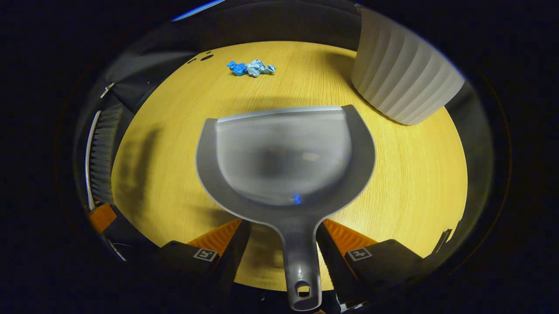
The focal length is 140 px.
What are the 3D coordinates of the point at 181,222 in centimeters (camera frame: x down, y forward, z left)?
(9.7, 13.8, 13.8)

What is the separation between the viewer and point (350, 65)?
0.800 ft

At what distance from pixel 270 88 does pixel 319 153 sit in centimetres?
15.6

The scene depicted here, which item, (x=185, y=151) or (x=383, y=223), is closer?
(x=383, y=223)

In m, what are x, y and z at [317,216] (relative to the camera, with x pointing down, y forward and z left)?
(0.057, 0.112, -0.033)

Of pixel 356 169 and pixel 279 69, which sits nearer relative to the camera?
pixel 356 169

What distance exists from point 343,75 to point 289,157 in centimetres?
24.8

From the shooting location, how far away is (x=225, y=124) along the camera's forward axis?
0.577 feet

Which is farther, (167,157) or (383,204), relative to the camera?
(167,157)

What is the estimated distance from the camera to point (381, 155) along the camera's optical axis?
16.0cm

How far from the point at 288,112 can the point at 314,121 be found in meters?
0.04

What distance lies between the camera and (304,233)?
100 mm

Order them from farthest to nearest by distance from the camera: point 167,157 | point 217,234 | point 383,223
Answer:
point 167,157 → point 383,223 → point 217,234

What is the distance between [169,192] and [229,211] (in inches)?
5.17

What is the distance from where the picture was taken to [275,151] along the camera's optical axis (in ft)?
0.54

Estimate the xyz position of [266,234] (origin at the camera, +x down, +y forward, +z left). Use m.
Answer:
(0.093, 0.134, 0.016)

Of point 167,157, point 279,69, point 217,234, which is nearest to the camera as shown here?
point 217,234

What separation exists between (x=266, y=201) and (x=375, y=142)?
6.88 inches

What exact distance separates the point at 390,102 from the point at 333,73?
0.477 ft

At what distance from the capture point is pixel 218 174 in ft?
0.50

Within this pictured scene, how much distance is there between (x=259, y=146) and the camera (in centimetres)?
16.9

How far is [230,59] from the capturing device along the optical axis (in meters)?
0.28

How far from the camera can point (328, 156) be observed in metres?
0.16
